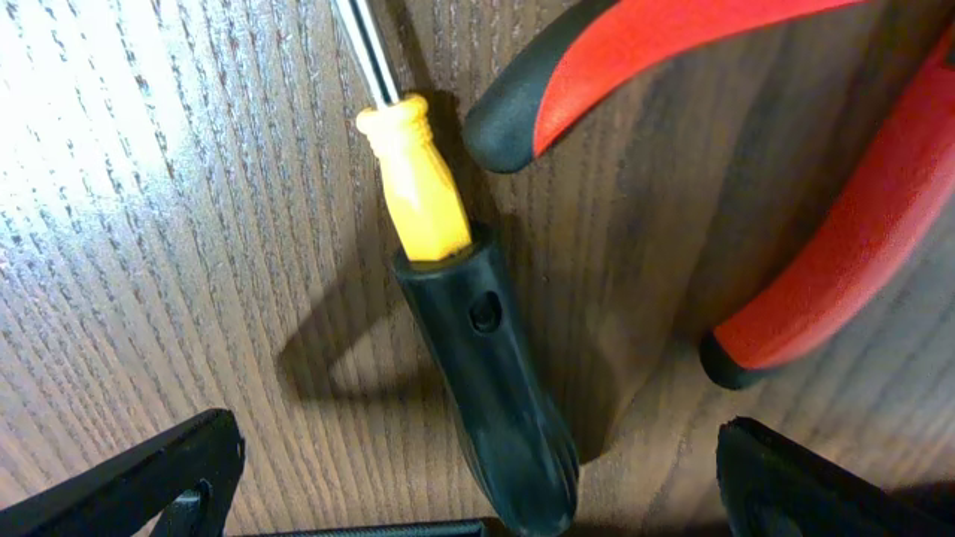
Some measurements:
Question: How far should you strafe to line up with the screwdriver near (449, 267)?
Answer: left by 0.4 centimetres

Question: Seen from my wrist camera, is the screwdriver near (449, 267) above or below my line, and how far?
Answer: up by 4.0 centimetres

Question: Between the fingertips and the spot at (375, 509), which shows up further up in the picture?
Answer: the fingertips

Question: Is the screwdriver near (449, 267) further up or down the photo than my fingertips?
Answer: up

